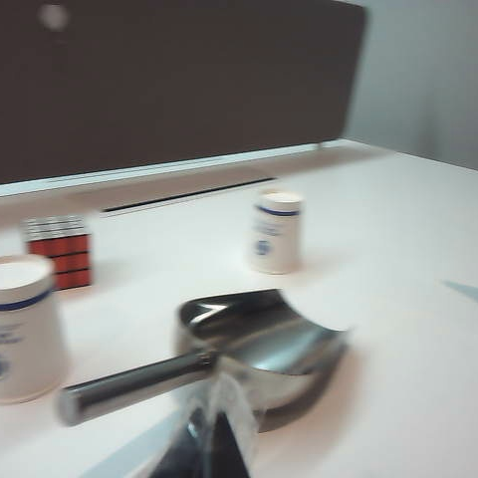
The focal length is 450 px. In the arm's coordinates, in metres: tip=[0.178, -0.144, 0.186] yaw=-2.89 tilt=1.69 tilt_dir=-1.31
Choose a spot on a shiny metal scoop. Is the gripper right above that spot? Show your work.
Shiny metal scoop: at (253, 349)
Where the gripper would land: below the image
Error right in the image: about 0.012 m
Error up in the image: about 0.246 m
Image right, in the arm's axes = (cos(yaw), sin(yaw)) = (cos(-2.89), sin(-2.89)) = (-0.969, -0.249)
Image up, in the arm's axes = (-sin(yaw), cos(yaw)) = (0.249, -0.969)
Move = error right * image right + error up * image up = 0.012 * (-0.969, -0.249) + 0.246 * (0.249, -0.969) = (0.050, -0.241) m
Goal = tip + move = (0.178, -0.144) + (0.050, -0.241) = (0.228, -0.385) m
Length of the move = sqrt(0.050^2 + (-0.241)^2) = 0.246 m
Lined up (within 0.02 m)? 0.246 >= 0.02, so no
